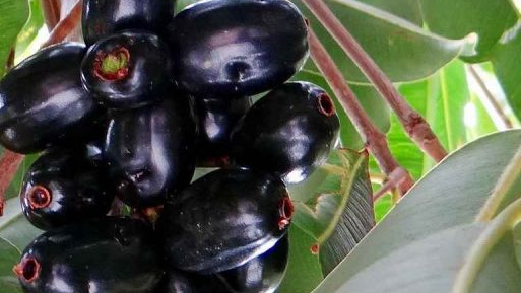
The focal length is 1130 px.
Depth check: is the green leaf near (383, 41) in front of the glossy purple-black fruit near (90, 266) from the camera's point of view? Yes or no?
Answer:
no
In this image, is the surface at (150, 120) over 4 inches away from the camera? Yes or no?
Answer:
yes
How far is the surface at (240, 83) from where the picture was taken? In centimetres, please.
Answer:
20.4
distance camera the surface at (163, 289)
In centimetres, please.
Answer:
21.0
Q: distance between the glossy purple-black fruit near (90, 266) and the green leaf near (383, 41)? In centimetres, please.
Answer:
12.6
